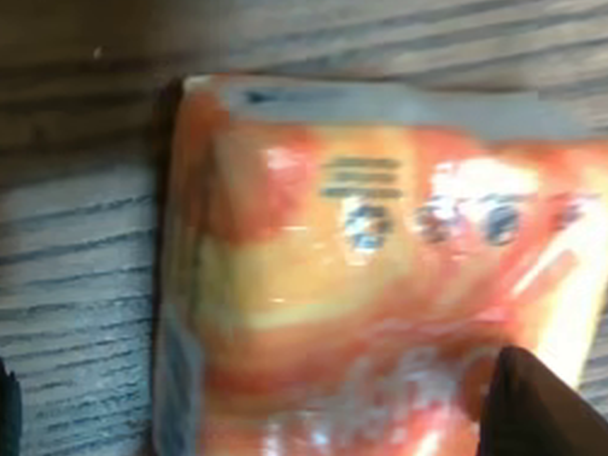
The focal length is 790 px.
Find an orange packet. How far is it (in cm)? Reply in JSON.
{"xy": [399, 218], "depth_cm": 8.9}
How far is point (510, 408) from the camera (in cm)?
8.1
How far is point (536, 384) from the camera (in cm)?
8.0
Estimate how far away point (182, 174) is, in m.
0.098
